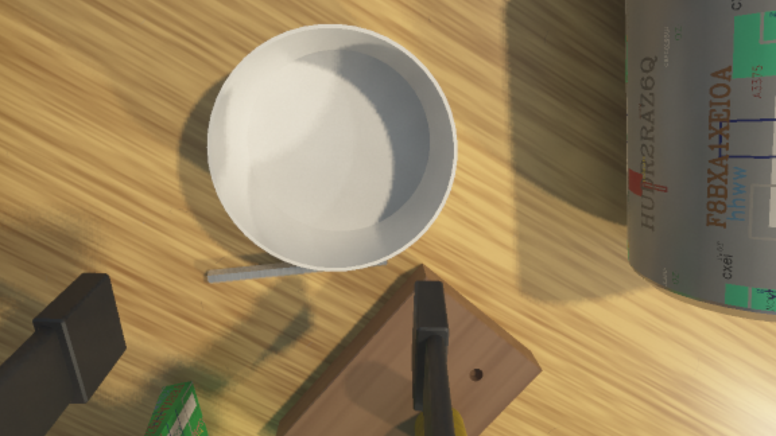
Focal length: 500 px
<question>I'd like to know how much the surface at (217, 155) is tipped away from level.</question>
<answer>About 87°</answer>
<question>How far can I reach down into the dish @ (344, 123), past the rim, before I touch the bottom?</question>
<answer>About 28 mm</answer>
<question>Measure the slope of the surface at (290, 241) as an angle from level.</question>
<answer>About 83°</answer>
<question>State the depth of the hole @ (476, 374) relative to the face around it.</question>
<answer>About 4 mm</answer>
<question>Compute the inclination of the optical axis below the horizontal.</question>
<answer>About 75°</answer>
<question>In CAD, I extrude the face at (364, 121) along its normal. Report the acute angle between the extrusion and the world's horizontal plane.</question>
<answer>About 90°</answer>
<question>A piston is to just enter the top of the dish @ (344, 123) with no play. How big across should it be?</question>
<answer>About 73 mm</answer>
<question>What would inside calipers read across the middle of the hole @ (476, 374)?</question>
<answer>About 5 mm</answer>
